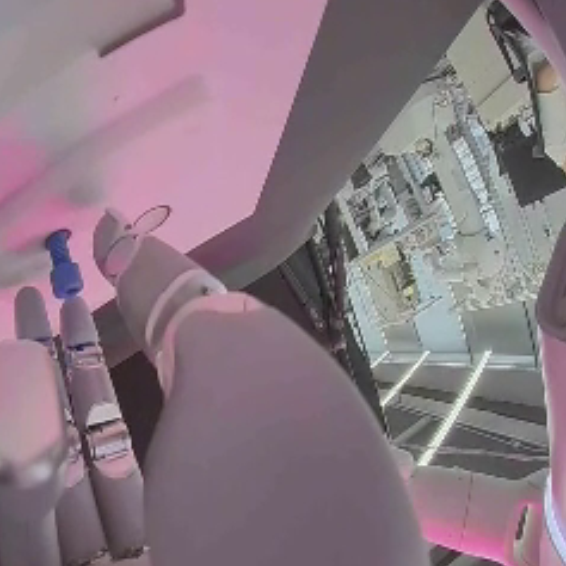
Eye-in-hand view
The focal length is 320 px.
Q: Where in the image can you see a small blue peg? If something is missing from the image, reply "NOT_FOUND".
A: (63, 259)
